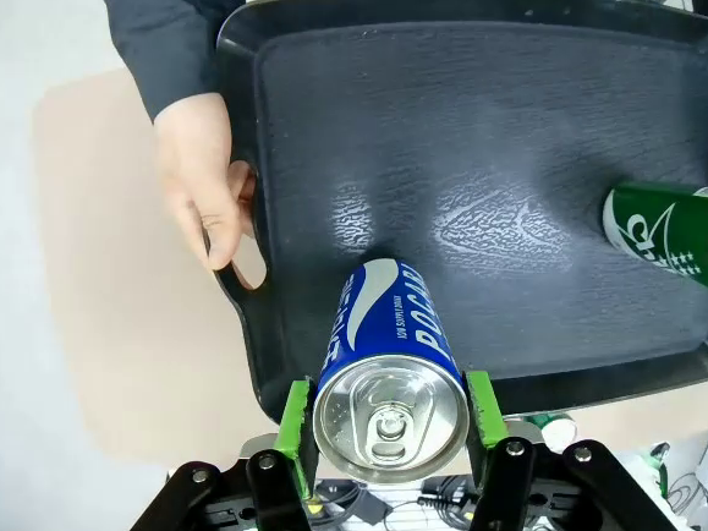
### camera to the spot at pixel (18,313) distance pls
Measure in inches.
56.3 in

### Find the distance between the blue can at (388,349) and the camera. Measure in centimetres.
13.2 cm

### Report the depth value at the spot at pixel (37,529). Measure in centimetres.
177.7 cm

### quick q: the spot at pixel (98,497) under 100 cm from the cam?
no

